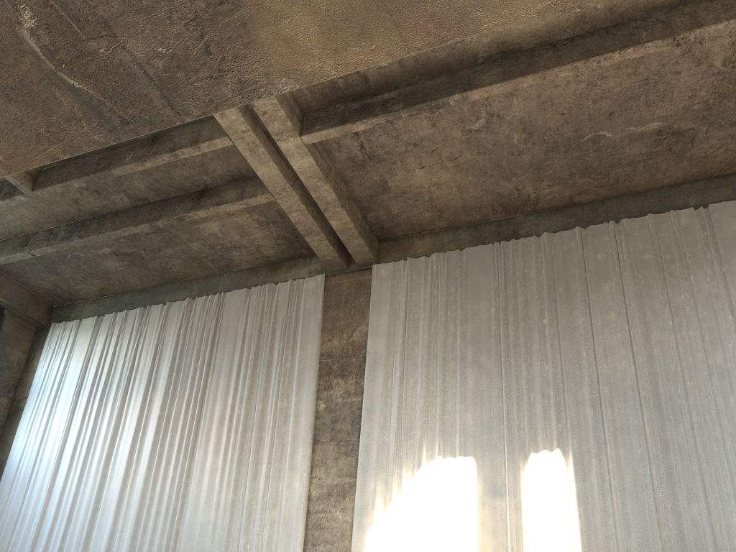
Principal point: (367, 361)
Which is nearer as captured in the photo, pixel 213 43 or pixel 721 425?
pixel 213 43

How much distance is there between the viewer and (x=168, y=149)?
10.8 m

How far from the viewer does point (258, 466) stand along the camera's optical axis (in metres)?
11.9

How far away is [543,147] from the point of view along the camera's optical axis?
10.8 meters

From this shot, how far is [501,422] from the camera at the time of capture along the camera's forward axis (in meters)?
10.5

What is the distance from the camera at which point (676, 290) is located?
408 inches

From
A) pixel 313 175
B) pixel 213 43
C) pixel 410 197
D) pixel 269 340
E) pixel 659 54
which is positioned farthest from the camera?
pixel 269 340

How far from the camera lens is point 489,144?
35.5 feet

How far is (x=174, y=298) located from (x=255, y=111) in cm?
643

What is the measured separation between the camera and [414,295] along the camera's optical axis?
40.2 feet

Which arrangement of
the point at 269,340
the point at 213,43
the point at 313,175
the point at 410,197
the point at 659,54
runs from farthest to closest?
the point at 269,340, the point at 410,197, the point at 313,175, the point at 659,54, the point at 213,43

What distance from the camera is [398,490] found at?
1063 centimetres

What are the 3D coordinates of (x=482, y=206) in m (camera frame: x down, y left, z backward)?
(-3.00, -2.22, -12.23)

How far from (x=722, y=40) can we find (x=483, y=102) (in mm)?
3389

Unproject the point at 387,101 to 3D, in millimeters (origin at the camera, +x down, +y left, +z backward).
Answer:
(-4036, -296, -9816)

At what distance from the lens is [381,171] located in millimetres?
11548

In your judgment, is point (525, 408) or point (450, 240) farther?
point (450, 240)

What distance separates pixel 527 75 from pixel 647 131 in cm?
276

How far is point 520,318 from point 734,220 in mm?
3827

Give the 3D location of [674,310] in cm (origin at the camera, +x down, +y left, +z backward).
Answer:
(-83, -495, -1020)

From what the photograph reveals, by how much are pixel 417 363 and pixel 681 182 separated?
18.8ft

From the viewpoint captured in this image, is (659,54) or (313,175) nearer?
(659,54)

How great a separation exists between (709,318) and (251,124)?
791 centimetres
